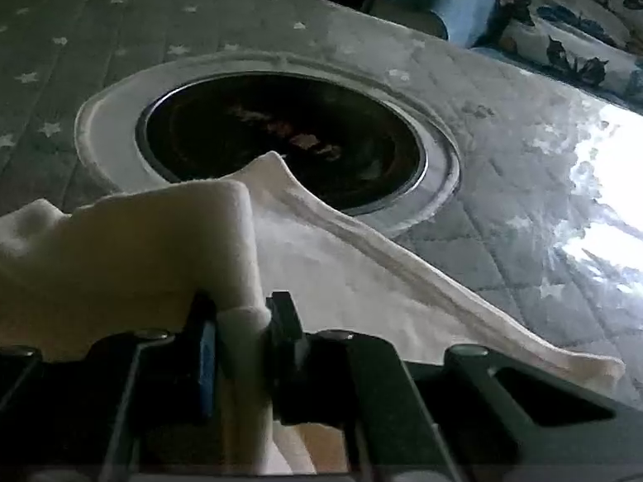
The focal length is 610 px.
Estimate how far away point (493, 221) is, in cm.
40.6
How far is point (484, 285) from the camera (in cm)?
34.8
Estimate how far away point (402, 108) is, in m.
0.550
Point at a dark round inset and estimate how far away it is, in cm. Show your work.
Location: (343, 143)
Endpoints: (145, 111), (426, 162)
Apparent size = √((426 - 145)² + (162 - 111)²) = 286 px
True size ≈ 23.5 cm
Depth = focal length × true size / apparent size = 610 × 23.5 / 286 = 50.1 cm
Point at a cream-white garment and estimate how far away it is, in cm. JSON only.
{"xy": [49, 281], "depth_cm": 20.0}
